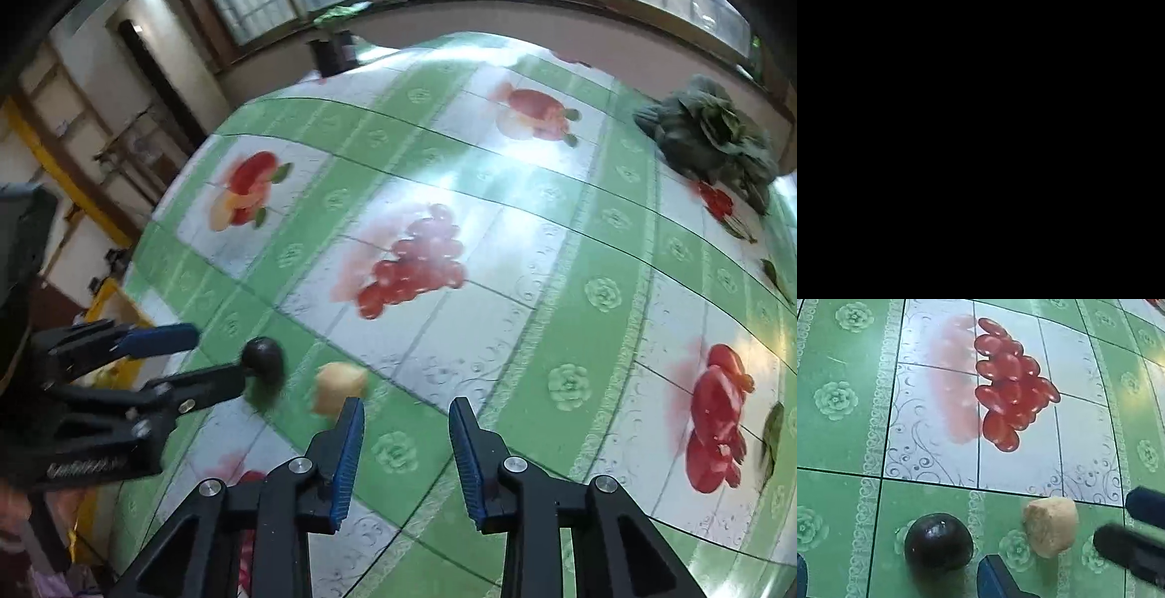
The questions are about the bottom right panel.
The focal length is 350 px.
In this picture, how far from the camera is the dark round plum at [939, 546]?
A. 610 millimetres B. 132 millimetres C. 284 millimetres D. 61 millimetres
B
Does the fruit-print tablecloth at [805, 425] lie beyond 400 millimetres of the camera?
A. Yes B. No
B
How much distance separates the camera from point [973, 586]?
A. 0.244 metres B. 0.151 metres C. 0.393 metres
B
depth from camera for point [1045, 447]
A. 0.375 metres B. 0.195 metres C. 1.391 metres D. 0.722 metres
B
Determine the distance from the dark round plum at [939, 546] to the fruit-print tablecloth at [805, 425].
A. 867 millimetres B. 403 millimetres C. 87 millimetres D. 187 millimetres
C
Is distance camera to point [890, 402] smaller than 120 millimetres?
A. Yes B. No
B
